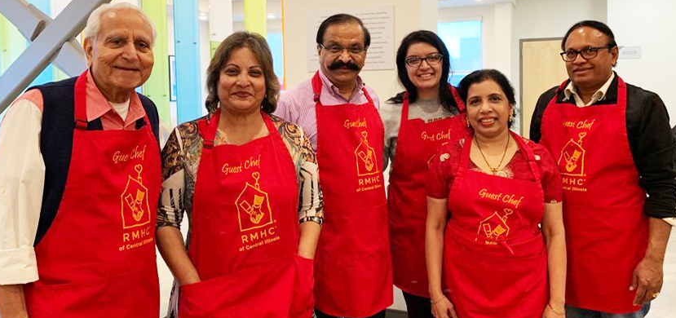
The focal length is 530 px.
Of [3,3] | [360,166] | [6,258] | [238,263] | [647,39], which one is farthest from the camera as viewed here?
[647,39]

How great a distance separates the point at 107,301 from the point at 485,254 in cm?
109

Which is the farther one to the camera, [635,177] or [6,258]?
[635,177]

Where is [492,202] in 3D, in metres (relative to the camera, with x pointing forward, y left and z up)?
(1.63, -0.48, -0.14)

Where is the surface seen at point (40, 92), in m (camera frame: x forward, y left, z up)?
(1.22, 0.69, 0.15)

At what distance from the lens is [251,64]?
1457mm

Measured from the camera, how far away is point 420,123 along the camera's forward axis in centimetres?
197

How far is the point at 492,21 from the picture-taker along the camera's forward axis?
8898 millimetres

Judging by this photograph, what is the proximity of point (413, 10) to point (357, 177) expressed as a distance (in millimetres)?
1180

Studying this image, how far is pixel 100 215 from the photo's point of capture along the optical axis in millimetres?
1265

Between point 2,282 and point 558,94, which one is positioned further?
point 558,94

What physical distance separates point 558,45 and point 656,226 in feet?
25.0

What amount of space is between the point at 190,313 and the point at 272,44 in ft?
25.8

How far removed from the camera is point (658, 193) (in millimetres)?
1640

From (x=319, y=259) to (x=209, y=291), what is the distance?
510 millimetres

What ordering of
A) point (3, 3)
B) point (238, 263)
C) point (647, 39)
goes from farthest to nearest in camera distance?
point (647, 39)
point (3, 3)
point (238, 263)

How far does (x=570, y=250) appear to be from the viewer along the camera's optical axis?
1.75m

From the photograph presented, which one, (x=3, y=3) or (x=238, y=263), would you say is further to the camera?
(x=3, y=3)

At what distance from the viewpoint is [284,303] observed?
145 cm

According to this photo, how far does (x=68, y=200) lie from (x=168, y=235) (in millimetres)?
288

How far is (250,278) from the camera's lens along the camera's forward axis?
1432mm

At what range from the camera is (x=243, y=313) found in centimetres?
140

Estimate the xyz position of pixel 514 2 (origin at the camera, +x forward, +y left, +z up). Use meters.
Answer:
(8.66, -2.92, 2.59)
